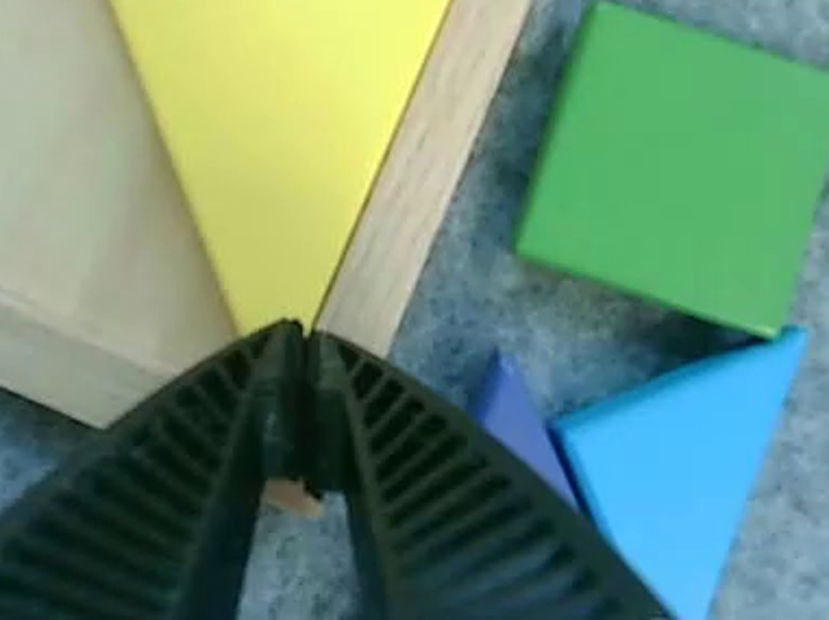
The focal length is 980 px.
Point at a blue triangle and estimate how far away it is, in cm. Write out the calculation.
Position in the image: (662, 455)
Edge pixels: (572, 415), (754, 481)
Span in the image = √((754 − 572)² + (481 − 415)²) = 194 px
Physical span ≈ 2.4 cm
Depth = focal length × physical span / span in the image = 980 × 2.4 / 194 = 12.1 cm
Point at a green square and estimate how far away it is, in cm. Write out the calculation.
Position in the image: (682, 172)
Edge pixels: (551, 127), (814, 209)
Span in the image = √((814 − 551)² + (209 − 127)²) = 275 px
Physical span ≈ 3.5 cm
Depth = focal length × physical span / span in the image = 980 × 3.5 / 275 = 12.5 cm
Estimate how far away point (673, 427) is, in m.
0.124
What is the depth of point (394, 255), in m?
0.125
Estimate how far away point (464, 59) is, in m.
0.128
